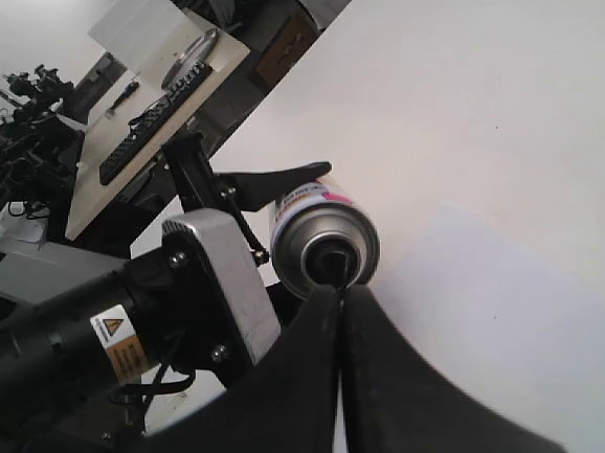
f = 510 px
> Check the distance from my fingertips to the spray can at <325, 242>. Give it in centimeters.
15
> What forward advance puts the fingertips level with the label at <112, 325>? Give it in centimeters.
12
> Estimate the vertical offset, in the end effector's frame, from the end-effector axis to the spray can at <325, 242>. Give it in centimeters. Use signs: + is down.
4
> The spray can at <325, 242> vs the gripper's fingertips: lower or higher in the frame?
higher
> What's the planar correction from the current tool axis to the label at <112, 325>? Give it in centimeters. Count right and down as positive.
(-11, 7)
